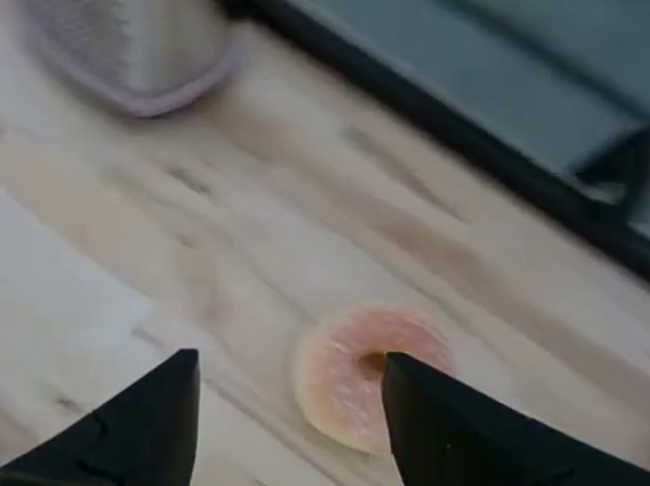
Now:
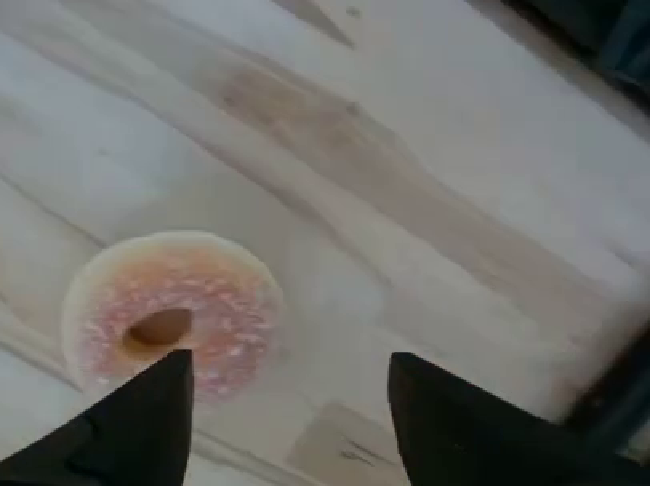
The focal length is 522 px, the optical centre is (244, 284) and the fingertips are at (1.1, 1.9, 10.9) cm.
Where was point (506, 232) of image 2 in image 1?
[582, 338]
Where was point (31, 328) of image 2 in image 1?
[250, 380]
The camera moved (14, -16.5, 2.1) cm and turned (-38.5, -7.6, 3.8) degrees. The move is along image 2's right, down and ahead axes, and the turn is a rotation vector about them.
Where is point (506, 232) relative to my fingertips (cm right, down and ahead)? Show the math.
Same point in image 1: (582, 338)
Lens distortion: small
Corrected for the turn = (582, 338) rotated by (38.5, 7.6, -3.8) degrees = (771, -105)
Shift in y = -105 − 232 = -337 px
Pixels from centre = -105 − 284 = -389 px
Depth = (focal length × move down − pixels from centre × move ahead) ÷ shift = (522 × (-16.5) − (-389) × 2.1) ÷ (-337) = (-8613 − (-816.9)) ÷ (-337) = -7796.1 ÷ (-337) = 23.1 cm
Right of the camera = (x − centre x) × depth ÷ focal length = (506 − 244) × 23.1 ÷ 522 = 11.6 cm
Down from the camera = (y − centre y) × depth ÷ focal length = (232 − 284) × 23.1 ÷ 522 = -2.3 cm
Offset = (right, down, depth) − fingertips = (11.6, -2.3, 23.1) − (1.1, 1.9, 10.9) = (10.5, -4.2, 12.2) cm
If I closed now, would that point be between the fingertips? no
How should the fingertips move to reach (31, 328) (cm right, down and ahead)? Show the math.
Same point in image 1: (250, 380)
Lens distortion: small
Corrected for the turn = (250, 380) rotated by (38.5, 7.6, -3.8) degrees = (321, 1)
Shift in y = 1 − 328 = -327 px
Pixels from centre = 1 − 284 = -283 px
Depth = (focal length × move down − pixels from centre × move ahead) ÷ shift = (522 × (-16.5) − (-283) × 2.1) ÷ (-327) = (-8613 − (-594.3)) ÷ (-327) = -8018.7 ÷ (-327) = 24.5 cm
Right of the camera = (x − centre x) × depth ÷ focal length = (31 − 244) × 24.5 ÷ 522 = -10.0 cm
Down from the camera = (y − centre y) × depth ÷ focal length = (328 − 284) × 24.5 ÷ 522 = 2.1 cm
Offset = (right, down, depth) − fingertips = (-10.0, 2.1, 24.5) − (1.1, 1.9, 10.9) = (-11.1, 0.2, 13.6) cm
If I closed now, would that point be between the fingertips? no
